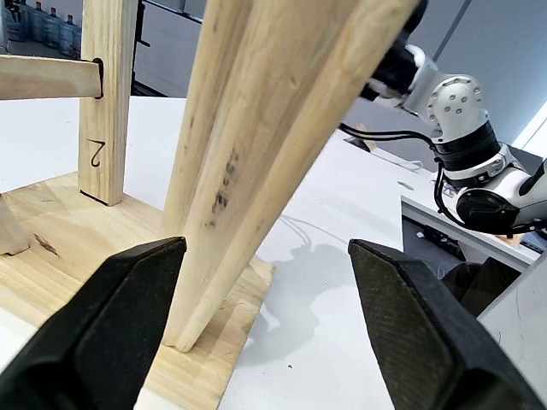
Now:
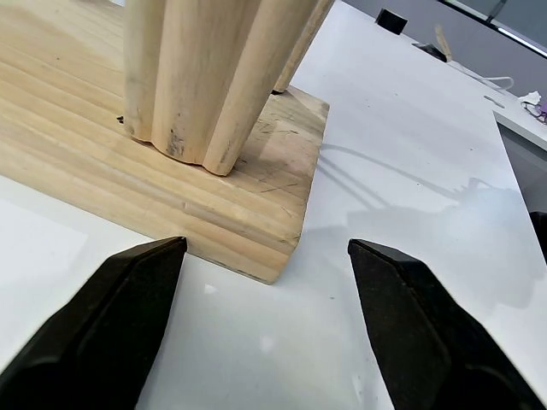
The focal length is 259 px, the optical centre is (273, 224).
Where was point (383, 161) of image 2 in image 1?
[305, 268]
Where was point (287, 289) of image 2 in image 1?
[238, 372]
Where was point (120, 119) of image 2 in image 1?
hidden
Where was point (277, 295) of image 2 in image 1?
[233, 377]
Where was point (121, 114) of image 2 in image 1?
hidden
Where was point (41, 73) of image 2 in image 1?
hidden
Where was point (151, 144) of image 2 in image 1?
hidden
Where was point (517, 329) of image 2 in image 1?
[378, 379]
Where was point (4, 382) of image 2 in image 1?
on the gripper
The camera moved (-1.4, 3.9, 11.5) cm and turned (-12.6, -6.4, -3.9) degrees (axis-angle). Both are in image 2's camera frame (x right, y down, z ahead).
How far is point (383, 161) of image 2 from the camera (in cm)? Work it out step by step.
In image 1: (305, 268)
Lens distortion: small
Without the rotation = (305, 268) rotated by (12.6, 6.4, 3.9) degrees = (333, 214)
Shift in y = 214 - 161 = 53 px
Pixels from centre = 214 - 224 = -10 px
Depth = (focal length * move down - pixels from centre * move ahead) / shift = (259 * 3.9 - (-10) * 11.5) / 53 = (1010.1 - (-115)) / 53 = 1125.1 / 53 = 21.2 cm
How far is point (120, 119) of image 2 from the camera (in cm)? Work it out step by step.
In image 1: hidden, so can't triangulate
Depth ≈ 9.7 cm
